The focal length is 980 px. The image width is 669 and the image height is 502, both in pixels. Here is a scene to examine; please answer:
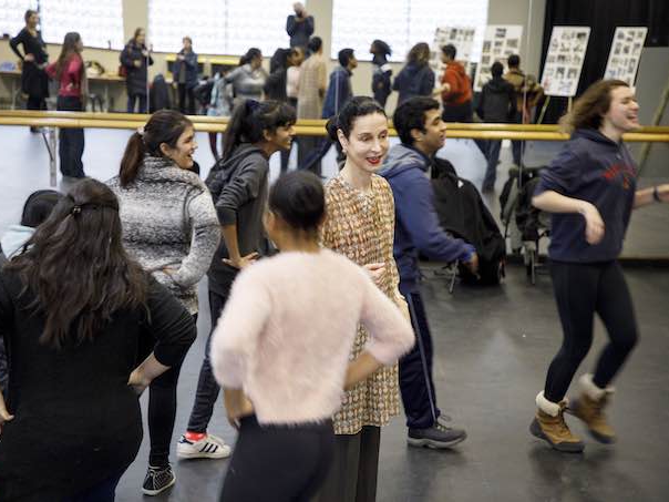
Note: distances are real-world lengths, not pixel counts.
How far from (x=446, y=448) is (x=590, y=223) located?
122 cm

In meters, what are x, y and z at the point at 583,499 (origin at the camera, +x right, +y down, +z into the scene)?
(0.97, 0.97, 3.84)

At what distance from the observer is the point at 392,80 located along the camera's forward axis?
929 cm

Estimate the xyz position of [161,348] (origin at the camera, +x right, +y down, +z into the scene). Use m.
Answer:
(-0.46, 0.26, 2.58)

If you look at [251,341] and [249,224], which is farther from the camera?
[249,224]

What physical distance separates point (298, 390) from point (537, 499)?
2.01 metres

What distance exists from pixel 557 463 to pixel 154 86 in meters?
5.74

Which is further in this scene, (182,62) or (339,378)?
(182,62)

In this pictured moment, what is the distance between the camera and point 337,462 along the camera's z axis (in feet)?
9.52

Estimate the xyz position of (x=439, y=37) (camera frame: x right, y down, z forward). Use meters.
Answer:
(1.02, -2.08, 9.60)

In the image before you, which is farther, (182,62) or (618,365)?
(182,62)

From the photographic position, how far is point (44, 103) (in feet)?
26.7

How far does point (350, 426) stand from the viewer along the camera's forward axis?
289 centimetres

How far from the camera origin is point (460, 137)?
7599 mm

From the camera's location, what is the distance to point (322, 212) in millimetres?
2232

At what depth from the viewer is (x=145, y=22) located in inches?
351

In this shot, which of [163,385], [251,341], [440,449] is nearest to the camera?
[251,341]

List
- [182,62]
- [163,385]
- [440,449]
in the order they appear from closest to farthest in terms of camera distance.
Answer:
[163,385] < [440,449] < [182,62]

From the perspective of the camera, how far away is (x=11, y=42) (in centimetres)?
816

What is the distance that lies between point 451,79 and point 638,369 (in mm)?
4462

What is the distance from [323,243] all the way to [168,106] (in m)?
6.23

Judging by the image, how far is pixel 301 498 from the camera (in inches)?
85.9

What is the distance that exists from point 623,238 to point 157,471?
205cm
